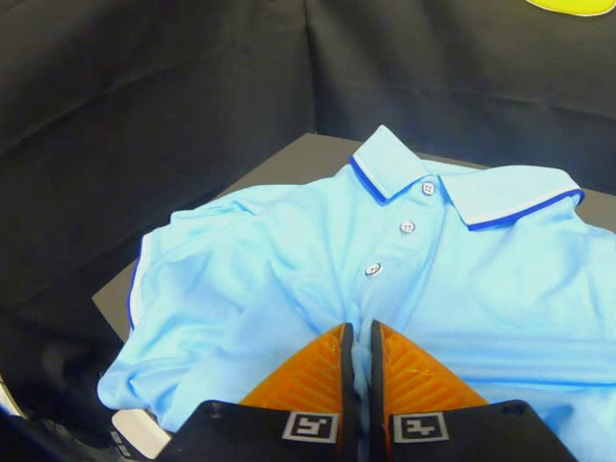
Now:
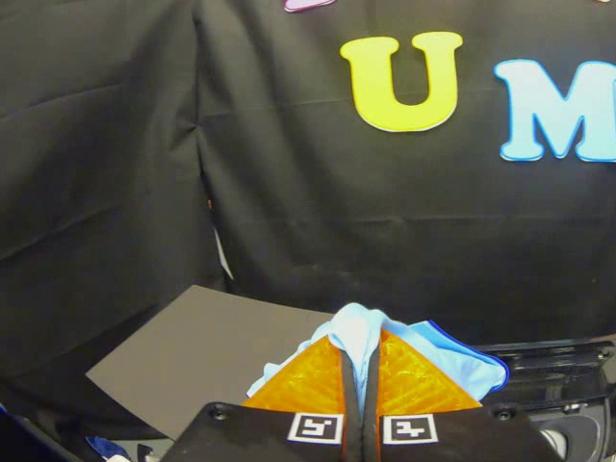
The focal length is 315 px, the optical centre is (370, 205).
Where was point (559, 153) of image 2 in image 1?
out of view
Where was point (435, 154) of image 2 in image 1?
[593, 42]
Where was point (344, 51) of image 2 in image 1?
out of view
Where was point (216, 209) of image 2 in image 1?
[319, 73]
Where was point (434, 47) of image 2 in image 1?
out of view
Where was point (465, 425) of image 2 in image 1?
on the gripper
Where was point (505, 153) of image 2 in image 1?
out of view
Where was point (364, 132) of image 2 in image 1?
[514, 4]
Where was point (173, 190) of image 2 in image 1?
[269, 45]
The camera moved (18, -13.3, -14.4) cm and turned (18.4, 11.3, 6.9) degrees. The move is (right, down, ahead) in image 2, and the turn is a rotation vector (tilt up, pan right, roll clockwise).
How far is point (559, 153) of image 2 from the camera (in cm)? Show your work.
Match in image 1: out of view, so can't triangulate
Depth: about 72.1 cm
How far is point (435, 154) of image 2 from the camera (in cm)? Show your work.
Match in image 1: (593, 42)
Lens distortion: too large to triangulate
Depth: about 85.1 cm
